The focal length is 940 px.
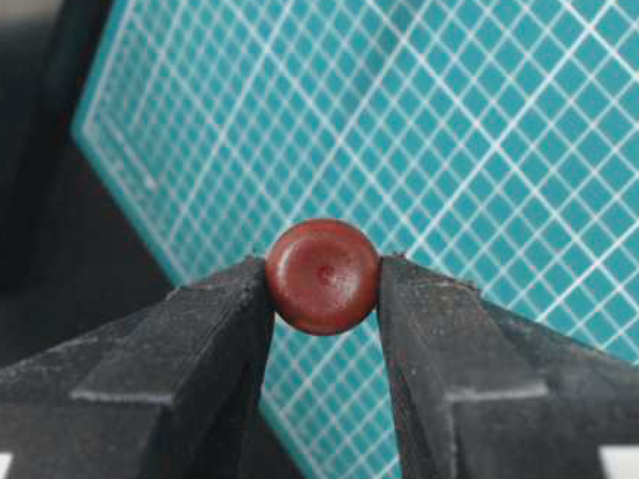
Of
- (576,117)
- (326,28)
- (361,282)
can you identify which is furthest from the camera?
(326,28)

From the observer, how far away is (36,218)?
21.99 inches

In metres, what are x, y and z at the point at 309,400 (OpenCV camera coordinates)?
(-0.004, 0.071, 0.413)

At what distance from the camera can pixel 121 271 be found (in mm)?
501

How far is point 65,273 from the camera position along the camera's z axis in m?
0.549

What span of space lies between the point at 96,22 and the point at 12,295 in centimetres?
23.1

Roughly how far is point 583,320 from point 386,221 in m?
0.086

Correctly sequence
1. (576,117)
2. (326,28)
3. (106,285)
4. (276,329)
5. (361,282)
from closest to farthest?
(361,282) < (576,117) < (326,28) < (276,329) < (106,285)

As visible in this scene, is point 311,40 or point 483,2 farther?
point 311,40

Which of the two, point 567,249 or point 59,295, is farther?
point 59,295

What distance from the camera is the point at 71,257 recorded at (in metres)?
0.538

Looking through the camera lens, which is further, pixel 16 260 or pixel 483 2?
pixel 16 260

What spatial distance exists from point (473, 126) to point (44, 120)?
0.892 ft

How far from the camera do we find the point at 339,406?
0.399 meters

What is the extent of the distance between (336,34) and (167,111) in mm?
119

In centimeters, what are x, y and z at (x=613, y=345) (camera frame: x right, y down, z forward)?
(9.2, 3.3, 29.1)

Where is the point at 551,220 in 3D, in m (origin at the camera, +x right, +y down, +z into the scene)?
(0.074, -0.006, 0.296)

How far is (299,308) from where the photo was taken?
6.00 inches

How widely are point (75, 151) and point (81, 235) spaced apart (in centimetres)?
4.9

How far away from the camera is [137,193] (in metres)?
0.468

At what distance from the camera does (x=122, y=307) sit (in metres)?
0.509

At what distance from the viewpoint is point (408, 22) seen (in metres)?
0.318

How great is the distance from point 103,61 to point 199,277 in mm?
117
